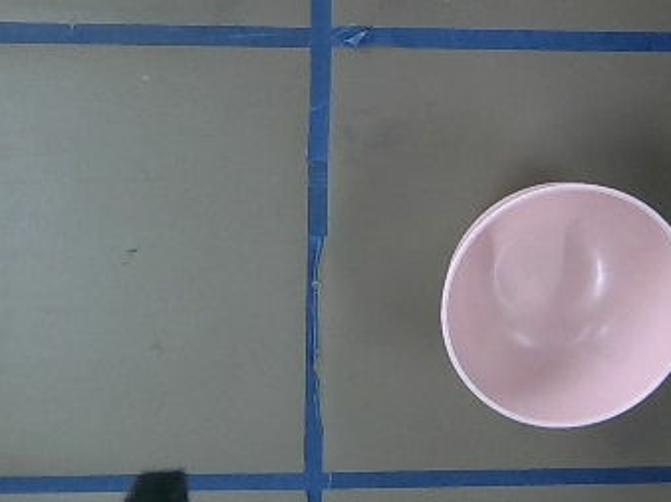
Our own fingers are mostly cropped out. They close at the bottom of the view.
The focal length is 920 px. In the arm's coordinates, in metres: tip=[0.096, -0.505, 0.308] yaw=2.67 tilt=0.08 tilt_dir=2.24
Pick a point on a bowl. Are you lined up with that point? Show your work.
Bowl: at (570, 286)
Going straight down, the gripper lands at: (379, 189)
Gap right in the image ≈ 0.097 m
Gap up in the image ≈ -0.055 m
Image right, in the arm's axes = (cos(yaw), sin(yaw)) = (cos(2.67), sin(2.67)) = (-0.891, 0.454)
Image up, in the arm's axes = (-sin(yaw), cos(yaw)) = (-0.454, -0.891)
Move = gap right · image right + gap up · image up = 0.097 · (-0.891, 0.454) + (-0.055) · (-0.454, -0.891) = (-0.061, 0.093) m
Goal = tip + move = (0.096, -0.505) + (-0.061, 0.093) = (0.035, -0.412) m
Distance to move = √((-0.061)² + 0.093²) = 0.111 m
Lined up (within 0.02 m)? 0.111 ≥ 0.02, so no
